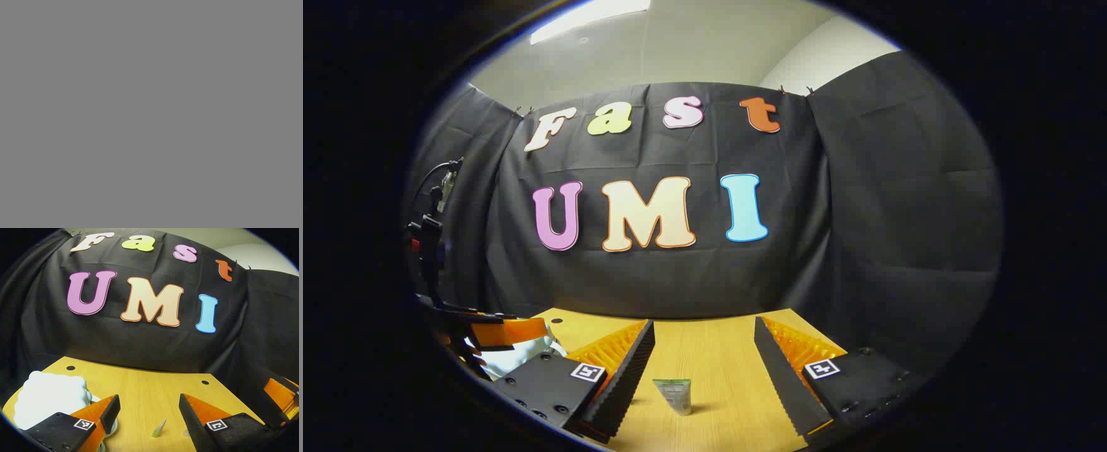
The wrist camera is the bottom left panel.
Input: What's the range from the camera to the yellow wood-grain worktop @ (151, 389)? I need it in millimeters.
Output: I'd estimate 559 millimeters.
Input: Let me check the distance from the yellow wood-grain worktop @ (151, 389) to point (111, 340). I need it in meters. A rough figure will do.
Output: Best guess: 0.40 meters.
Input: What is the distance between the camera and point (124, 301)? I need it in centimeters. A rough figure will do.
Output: The camera is 63 centimeters from point (124, 301).
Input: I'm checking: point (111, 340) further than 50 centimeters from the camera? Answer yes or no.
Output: yes
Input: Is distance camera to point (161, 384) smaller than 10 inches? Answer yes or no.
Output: no
